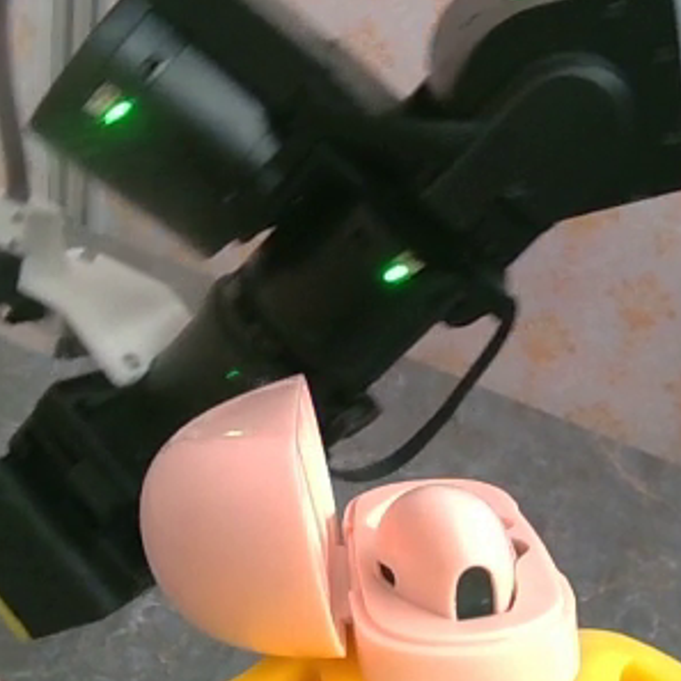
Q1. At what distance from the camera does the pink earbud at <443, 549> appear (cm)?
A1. 8.2 centimetres, roughly.

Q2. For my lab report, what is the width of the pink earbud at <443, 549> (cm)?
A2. I'd put it at 1.3 centimetres.

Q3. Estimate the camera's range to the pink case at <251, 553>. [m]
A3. 0.084 metres from the camera.

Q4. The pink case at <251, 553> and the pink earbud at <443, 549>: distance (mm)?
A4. I get 18 millimetres.

